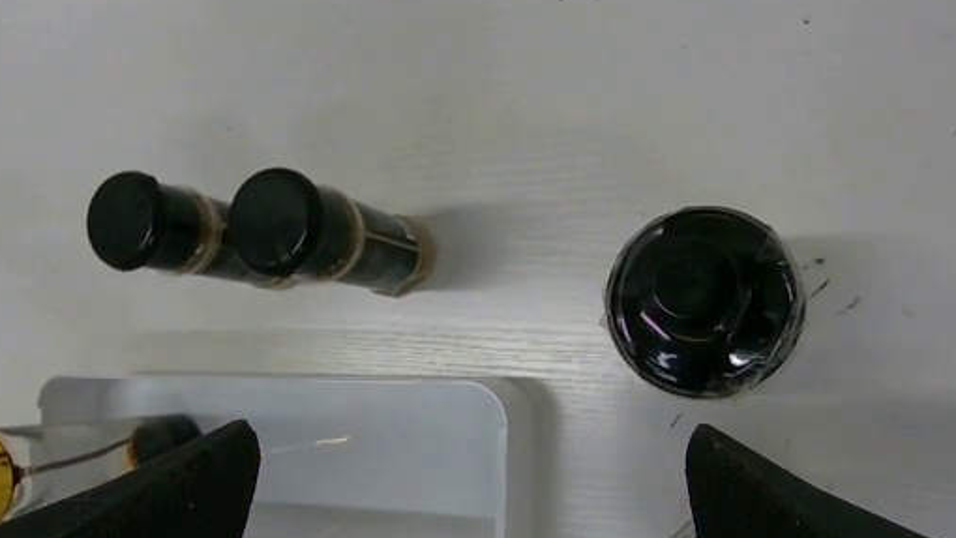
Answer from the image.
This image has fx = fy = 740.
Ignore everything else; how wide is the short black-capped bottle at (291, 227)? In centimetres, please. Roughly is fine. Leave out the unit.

3

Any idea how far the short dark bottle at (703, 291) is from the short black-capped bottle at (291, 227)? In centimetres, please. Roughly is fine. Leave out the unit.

16

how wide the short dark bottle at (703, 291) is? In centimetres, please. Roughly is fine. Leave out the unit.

6

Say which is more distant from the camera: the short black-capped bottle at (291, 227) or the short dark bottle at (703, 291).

short black-capped bottle

